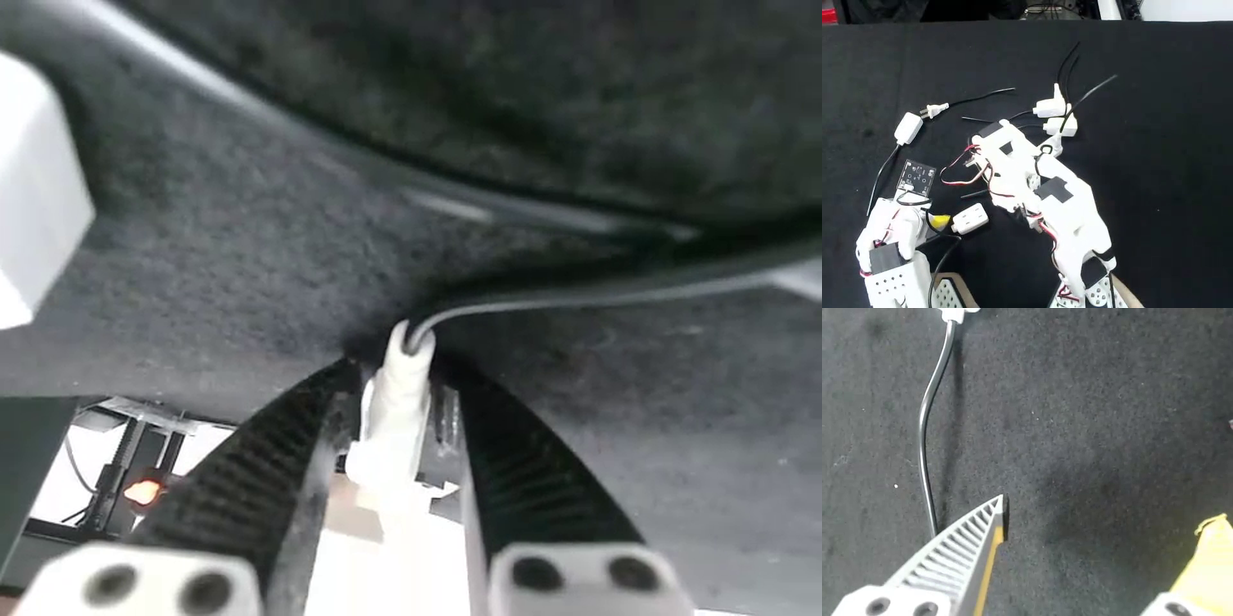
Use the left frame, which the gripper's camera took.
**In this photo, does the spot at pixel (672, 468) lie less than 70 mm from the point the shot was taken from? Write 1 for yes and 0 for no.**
0

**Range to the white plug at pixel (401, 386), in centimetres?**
It's roughly 10.9 cm from the lens.

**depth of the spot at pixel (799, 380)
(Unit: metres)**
About 0.085 m.

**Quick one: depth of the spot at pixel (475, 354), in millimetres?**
Roughly 109 mm from the viewpoint.

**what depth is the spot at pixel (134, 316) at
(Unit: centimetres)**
12.7 cm from the camera.

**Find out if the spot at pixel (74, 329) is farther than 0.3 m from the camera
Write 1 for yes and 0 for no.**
0

